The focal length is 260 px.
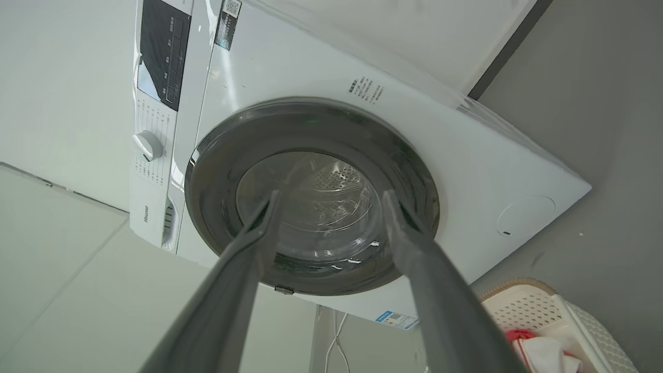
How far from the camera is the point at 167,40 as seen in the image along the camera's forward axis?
38.5cm

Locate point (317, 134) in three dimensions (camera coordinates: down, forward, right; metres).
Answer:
(-0.075, 0.398, -0.017)

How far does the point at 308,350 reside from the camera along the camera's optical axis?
4.291 ft

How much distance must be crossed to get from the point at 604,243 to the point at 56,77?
189.3 cm

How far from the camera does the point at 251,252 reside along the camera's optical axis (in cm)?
8.3

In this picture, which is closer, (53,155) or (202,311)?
(202,311)

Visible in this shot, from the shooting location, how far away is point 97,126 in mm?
1193

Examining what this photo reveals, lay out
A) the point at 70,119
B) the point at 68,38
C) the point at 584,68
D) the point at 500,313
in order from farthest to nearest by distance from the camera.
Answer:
the point at 70,119, the point at 68,38, the point at 584,68, the point at 500,313

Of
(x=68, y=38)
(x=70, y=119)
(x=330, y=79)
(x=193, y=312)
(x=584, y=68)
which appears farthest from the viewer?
(x=70, y=119)

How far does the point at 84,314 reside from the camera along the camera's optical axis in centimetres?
98.9

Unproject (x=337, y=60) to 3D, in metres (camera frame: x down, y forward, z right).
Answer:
(-0.174, 0.364, 0.013)

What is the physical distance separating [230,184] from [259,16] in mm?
290

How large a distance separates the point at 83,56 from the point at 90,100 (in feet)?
0.65

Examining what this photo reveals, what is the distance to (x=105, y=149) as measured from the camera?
49.78 inches

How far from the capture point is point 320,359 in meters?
1.30

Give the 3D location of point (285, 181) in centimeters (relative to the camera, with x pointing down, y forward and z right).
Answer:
(-0.3, 55.1, -9.2)

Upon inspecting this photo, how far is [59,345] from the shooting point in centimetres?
88.3

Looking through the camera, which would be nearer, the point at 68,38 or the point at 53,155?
the point at 68,38

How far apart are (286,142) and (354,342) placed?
106.2cm

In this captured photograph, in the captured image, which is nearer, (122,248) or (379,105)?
(379,105)

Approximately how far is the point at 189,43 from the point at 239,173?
219 millimetres

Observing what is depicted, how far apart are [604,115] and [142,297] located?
169.4 centimetres

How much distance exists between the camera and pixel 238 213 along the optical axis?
548 mm
